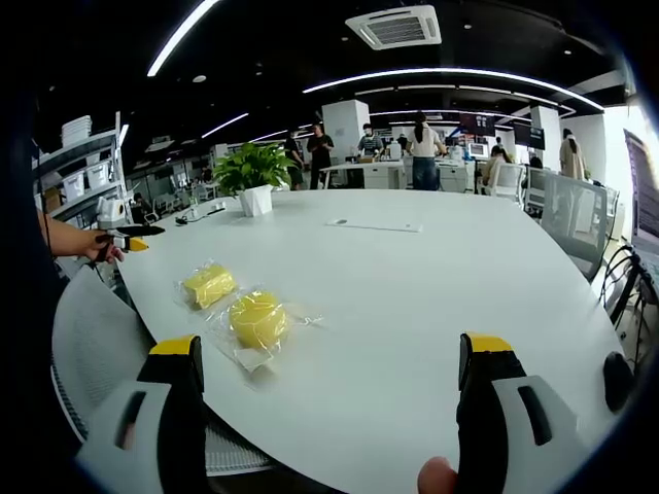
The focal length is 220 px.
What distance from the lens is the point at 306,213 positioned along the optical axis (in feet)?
2.837

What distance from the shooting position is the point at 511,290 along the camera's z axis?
0.275 m

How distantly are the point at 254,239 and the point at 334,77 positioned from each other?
4.264 meters

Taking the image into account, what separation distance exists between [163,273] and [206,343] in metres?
0.381

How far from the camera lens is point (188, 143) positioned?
5053 millimetres

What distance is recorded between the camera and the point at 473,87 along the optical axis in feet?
10.421

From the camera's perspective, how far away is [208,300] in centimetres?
34.0

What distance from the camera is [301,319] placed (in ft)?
0.976

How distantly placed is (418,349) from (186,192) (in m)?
6.855

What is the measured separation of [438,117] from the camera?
16.515ft

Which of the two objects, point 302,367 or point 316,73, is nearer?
point 302,367

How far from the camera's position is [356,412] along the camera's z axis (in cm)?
15.5

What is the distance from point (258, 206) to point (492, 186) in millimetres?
2359

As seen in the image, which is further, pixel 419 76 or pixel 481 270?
pixel 419 76

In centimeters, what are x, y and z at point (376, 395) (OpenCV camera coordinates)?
(4.4, 14.8, 17.0)

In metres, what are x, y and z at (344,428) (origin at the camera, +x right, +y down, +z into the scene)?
(0.012, 0.163, 0.139)

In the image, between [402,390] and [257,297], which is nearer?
[402,390]

